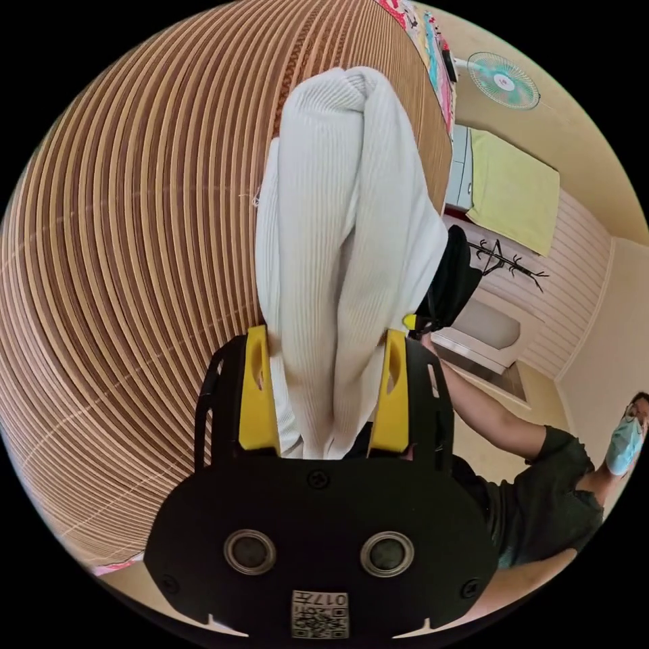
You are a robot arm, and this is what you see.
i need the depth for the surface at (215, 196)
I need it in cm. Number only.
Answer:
10.1
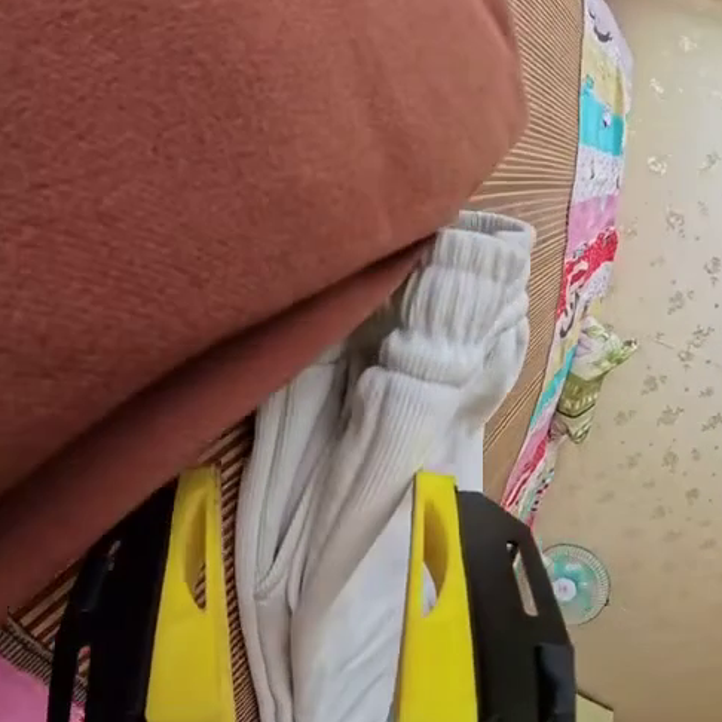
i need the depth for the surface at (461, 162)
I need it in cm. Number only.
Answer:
13.2
